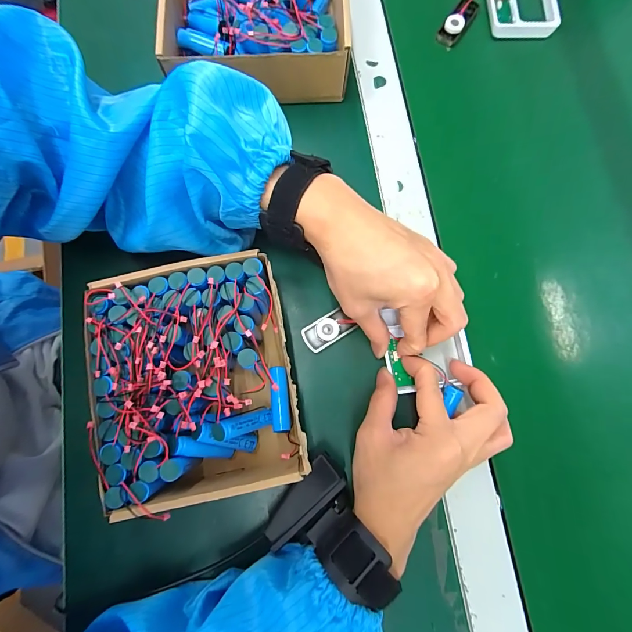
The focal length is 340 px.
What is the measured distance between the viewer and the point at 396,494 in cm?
21.8

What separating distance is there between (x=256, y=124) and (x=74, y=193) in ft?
0.443

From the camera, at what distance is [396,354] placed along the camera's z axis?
11.25 inches

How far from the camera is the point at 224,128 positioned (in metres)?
0.209

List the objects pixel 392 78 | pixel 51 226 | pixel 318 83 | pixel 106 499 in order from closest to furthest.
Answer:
pixel 106 499 → pixel 51 226 → pixel 318 83 → pixel 392 78

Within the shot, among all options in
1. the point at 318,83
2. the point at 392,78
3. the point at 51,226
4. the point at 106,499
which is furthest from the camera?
the point at 392,78

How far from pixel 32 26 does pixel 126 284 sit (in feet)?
0.572

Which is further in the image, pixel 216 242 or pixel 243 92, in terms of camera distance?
pixel 216 242

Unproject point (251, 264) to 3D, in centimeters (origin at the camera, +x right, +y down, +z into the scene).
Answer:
(-4.8, -3.8, 25.5)

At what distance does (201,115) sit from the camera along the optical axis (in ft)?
0.663

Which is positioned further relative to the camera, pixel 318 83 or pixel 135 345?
pixel 318 83

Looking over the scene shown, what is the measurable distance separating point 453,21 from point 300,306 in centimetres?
34.4

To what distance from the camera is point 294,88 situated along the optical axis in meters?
0.332

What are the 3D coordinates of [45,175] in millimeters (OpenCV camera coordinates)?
(-182, -94, 228)

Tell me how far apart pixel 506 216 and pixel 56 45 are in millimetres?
445

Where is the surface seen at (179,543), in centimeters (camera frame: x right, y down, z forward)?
(-10.9, 18.2, 26.4)

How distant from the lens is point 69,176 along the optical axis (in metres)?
0.233

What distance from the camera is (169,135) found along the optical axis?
9.06 inches

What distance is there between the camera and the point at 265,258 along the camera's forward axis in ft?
0.850

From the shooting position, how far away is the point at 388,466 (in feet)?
0.741

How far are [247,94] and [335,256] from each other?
4.76 inches

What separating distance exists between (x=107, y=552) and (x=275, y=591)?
0.507ft
